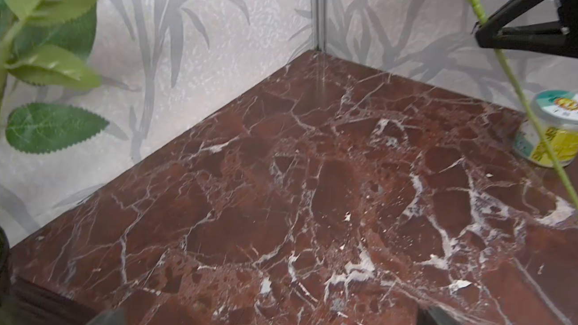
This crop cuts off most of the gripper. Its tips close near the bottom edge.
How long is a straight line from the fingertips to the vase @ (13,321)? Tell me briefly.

Distance is 27.0 cm.

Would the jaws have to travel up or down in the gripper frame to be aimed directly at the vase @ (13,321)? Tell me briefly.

Move down.

